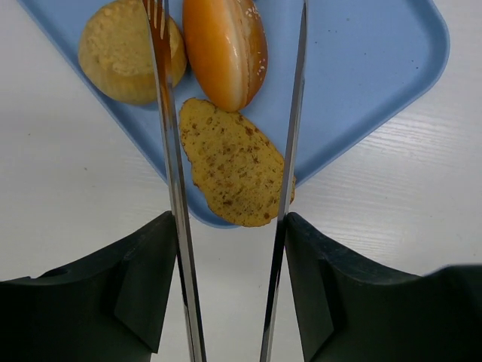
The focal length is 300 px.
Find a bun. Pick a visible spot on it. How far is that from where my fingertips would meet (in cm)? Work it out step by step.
Where the fingertips would meet: pixel (231, 217), depth: about 14.9 cm
Bun: pixel (224, 39), depth: about 16.4 cm
Forward = object depth - fingertip depth = 16.4 - 14.9 = 1.5 cm
Right of the fingertips: about -0.4 cm
Down from the fingertips: about -9.7 cm
Distance = sqrt(forward^2 + right^2 + down^2) = sqrt(1.5^2 + (-0.4)^2 + (-9.7)^2) = 9.8 cm
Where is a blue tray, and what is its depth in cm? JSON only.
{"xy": [379, 52], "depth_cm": 21.0}
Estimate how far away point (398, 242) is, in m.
0.237
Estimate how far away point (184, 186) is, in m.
0.225
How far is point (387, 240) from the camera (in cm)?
23.7
